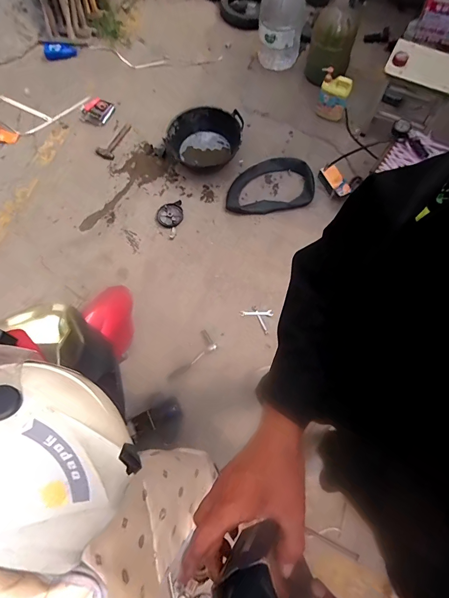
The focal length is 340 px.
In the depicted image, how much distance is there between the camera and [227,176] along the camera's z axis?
1703mm

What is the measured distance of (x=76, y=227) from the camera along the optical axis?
1.613 metres

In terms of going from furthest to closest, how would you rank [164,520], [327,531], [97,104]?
[97,104] > [327,531] > [164,520]

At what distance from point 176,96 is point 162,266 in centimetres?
99.7

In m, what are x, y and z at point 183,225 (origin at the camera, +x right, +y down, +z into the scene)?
(-0.191, -0.344, 1.589)

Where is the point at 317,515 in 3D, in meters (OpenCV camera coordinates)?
(0.339, 0.789, 1.234)

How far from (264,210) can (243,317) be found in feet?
1.720

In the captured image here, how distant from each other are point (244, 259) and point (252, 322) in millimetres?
295

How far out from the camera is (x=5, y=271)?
5.104 feet

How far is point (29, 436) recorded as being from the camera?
371 millimetres

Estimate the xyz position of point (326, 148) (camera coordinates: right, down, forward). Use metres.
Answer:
(0.511, -0.753, 1.691)

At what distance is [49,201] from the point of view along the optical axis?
5.456 ft

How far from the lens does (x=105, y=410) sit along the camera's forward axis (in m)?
0.452

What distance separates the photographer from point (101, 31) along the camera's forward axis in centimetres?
198.1

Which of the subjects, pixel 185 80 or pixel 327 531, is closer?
pixel 327 531

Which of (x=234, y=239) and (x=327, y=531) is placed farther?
(x=234, y=239)

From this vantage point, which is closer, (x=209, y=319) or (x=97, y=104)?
(x=209, y=319)

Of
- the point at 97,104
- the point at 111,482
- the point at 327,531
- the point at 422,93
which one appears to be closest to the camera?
the point at 111,482

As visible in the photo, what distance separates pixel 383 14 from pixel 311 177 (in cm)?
143.3

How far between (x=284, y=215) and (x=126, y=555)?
52.71 inches

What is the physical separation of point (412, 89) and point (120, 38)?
164.4 centimetres

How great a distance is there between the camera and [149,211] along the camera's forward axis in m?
1.625

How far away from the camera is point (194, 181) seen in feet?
5.521
